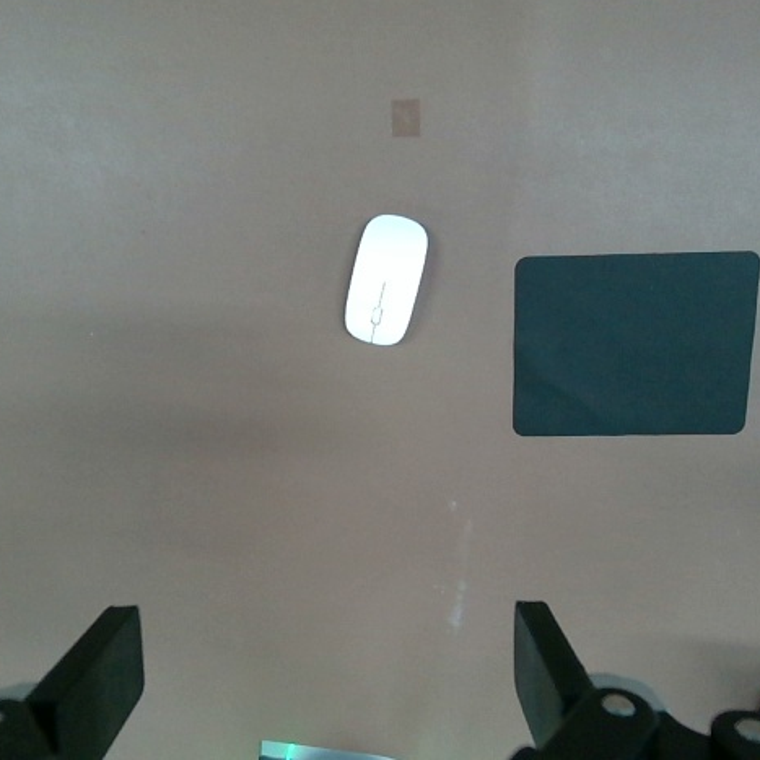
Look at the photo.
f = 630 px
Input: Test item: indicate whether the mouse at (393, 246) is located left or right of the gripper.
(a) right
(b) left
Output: (a) right
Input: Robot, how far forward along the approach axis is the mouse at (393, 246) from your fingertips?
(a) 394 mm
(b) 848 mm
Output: (a) 394 mm
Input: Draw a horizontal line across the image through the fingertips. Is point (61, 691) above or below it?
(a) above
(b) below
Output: (b) below
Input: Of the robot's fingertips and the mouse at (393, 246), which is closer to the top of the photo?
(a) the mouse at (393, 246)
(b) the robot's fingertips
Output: (a) the mouse at (393, 246)
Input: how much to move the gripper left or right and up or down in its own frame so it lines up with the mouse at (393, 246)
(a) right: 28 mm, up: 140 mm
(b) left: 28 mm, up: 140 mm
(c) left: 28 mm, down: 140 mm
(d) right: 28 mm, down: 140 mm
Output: (a) right: 28 mm, up: 140 mm
